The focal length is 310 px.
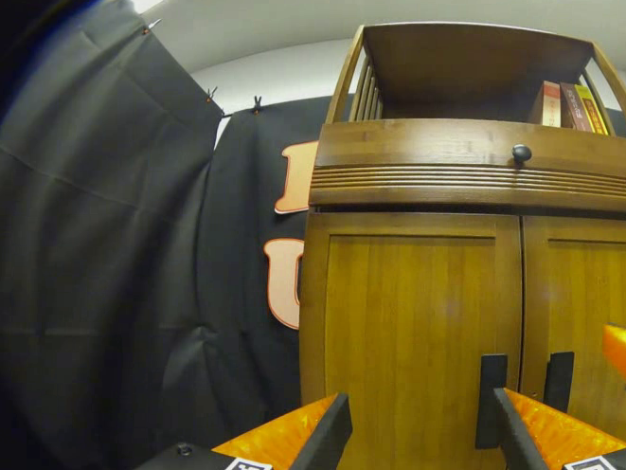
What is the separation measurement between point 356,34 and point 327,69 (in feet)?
4.32

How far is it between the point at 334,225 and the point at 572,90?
26.15 inches

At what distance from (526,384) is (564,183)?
12.04 inches

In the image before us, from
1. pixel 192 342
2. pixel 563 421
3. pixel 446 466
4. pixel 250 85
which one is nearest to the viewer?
pixel 563 421

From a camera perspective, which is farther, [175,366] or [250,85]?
[250,85]

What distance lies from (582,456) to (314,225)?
15.25 inches

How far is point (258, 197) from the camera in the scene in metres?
1.13

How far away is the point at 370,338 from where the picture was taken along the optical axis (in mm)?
346

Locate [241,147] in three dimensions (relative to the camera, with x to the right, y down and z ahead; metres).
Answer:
(-0.328, -0.414, 1.229)

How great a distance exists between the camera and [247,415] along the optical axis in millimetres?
945

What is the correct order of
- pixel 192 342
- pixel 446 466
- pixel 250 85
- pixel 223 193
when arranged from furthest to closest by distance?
1. pixel 250 85
2. pixel 223 193
3. pixel 192 342
4. pixel 446 466

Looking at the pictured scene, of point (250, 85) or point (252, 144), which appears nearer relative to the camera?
point (252, 144)

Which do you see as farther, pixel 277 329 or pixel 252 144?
pixel 252 144

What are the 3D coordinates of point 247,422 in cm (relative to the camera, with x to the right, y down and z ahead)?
(-31.7, 75.9, 93.0)

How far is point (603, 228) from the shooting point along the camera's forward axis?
0.26 m

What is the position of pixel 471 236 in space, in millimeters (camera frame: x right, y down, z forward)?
(190, 0, 330)

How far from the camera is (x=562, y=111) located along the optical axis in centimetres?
45.3

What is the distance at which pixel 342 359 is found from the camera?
0.35m

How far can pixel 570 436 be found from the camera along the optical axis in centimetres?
5.6

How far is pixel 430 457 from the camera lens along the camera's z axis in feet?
0.90

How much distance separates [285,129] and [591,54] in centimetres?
110.4

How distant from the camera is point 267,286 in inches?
40.48

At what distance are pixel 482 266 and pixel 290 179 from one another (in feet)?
2.77
